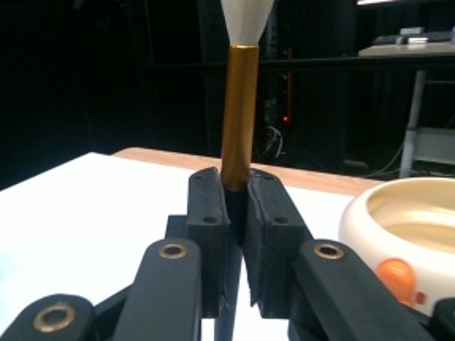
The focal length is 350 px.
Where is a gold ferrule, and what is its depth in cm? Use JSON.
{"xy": [243, 54], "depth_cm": 8.8}
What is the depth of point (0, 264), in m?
0.363
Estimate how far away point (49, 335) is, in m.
0.051
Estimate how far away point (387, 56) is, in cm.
95.1
